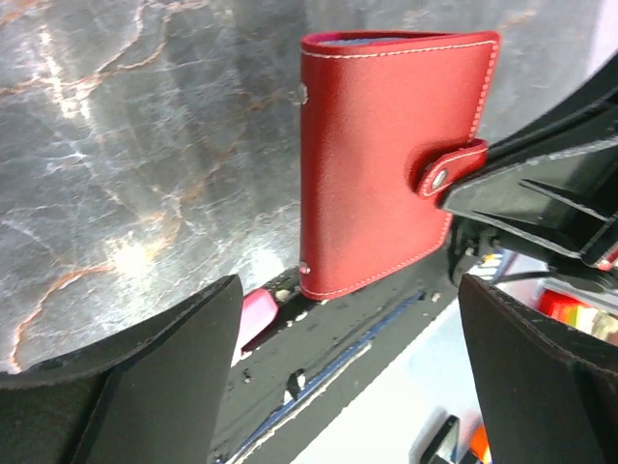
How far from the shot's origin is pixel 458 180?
174mm

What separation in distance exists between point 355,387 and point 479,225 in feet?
0.64

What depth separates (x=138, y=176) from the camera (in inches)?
6.43

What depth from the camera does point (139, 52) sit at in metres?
0.15

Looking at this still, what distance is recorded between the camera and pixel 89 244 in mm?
159

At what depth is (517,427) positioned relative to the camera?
9.3 cm

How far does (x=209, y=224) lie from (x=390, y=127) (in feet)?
0.31

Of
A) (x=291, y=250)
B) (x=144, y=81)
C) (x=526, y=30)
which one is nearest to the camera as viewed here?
(x=144, y=81)

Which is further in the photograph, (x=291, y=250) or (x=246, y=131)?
(x=291, y=250)

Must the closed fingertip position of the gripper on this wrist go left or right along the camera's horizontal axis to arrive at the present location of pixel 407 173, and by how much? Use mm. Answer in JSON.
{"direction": "right", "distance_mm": 24}

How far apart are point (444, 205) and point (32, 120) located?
0.492ft

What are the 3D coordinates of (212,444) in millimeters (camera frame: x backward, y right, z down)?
(-235, -52, 117)

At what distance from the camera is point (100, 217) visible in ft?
0.52

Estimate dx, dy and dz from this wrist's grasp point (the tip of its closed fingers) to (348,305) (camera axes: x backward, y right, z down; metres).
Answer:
(-0.140, 0.013, 0.032)

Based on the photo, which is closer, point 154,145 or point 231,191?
point 154,145

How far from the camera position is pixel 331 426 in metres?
0.32

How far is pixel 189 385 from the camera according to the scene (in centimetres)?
10.5

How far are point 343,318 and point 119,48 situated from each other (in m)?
0.21

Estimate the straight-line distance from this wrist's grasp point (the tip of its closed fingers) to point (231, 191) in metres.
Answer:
0.08

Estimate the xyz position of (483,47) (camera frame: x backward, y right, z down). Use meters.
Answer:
(-0.142, 0.062, -0.066)

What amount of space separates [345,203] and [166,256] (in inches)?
3.16

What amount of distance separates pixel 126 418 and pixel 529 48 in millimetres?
437

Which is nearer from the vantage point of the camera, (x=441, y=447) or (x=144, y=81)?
(x=144, y=81)

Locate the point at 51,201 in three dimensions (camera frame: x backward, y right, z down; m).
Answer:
(-0.147, -0.084, -0.010)

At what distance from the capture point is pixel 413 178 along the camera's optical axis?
0.530 ft

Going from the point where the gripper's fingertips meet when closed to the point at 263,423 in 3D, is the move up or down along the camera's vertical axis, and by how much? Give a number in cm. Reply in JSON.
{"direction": "down", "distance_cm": 9.9}

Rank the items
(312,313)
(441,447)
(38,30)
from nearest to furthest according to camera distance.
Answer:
(38,30), (312,313), (441,447)
